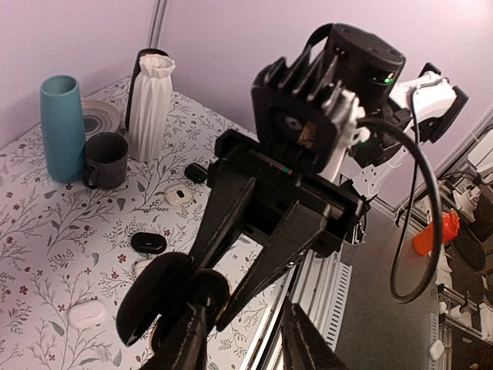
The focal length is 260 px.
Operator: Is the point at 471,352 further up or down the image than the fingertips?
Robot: Down.
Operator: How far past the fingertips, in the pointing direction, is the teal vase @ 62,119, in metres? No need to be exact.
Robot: 0.31 metres.
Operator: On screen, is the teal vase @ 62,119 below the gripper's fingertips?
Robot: No.
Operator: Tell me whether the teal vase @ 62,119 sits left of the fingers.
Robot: Yes.
